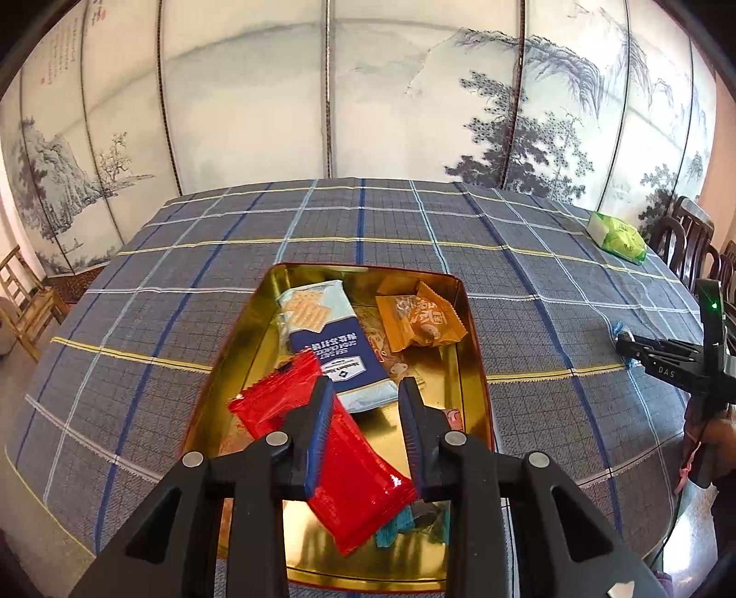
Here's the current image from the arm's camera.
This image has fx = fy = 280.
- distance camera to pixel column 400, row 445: 18.5 centimetres.
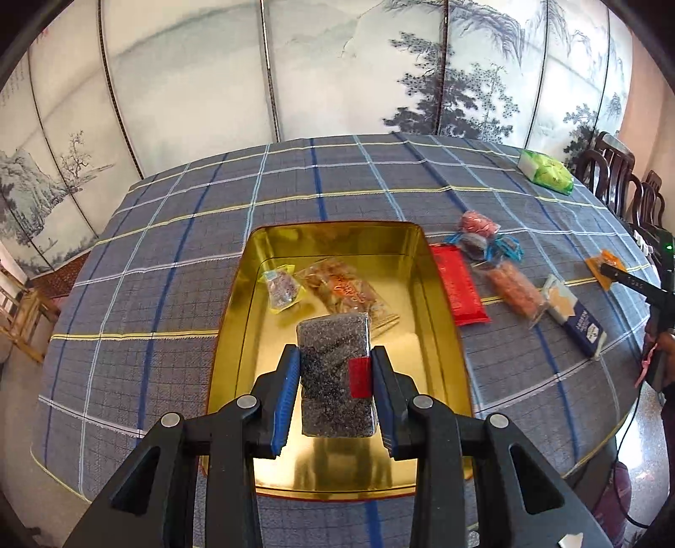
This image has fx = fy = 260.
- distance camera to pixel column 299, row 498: 11.0 centimetres.
